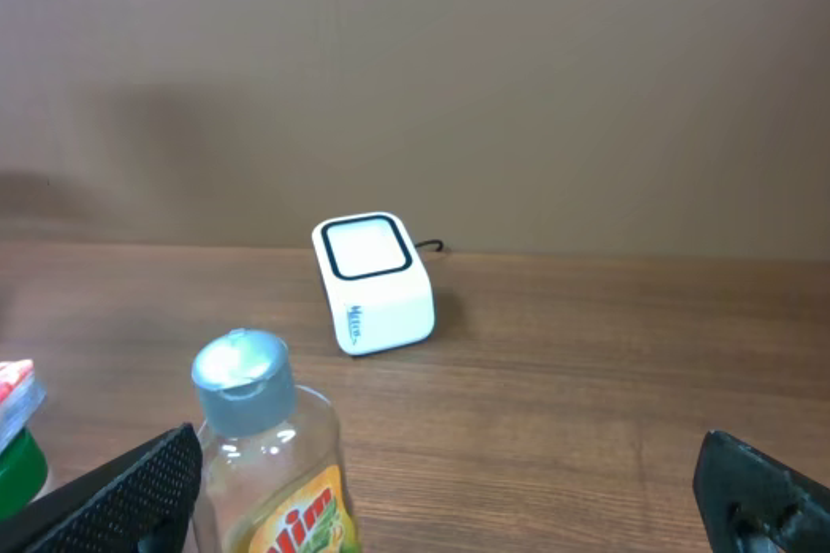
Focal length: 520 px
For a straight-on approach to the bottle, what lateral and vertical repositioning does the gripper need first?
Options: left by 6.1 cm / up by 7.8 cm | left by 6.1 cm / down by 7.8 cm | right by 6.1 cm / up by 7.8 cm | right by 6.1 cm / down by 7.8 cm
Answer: left by 6.1 cm / down by 7.8 cm
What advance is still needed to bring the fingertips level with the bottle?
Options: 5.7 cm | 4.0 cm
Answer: 5.7 cm
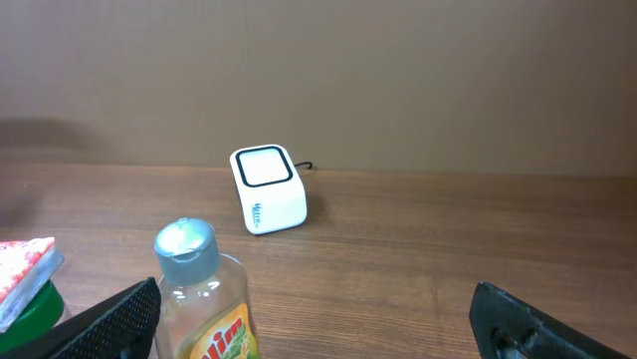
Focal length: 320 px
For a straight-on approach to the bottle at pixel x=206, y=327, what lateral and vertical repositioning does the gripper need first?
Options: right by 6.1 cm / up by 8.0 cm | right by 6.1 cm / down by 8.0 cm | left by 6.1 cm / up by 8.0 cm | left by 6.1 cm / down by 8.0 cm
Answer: left by 6.1 cm / down by 8.0 cm
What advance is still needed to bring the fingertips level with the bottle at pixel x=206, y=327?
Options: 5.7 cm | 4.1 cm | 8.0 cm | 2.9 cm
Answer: 5.7 cm
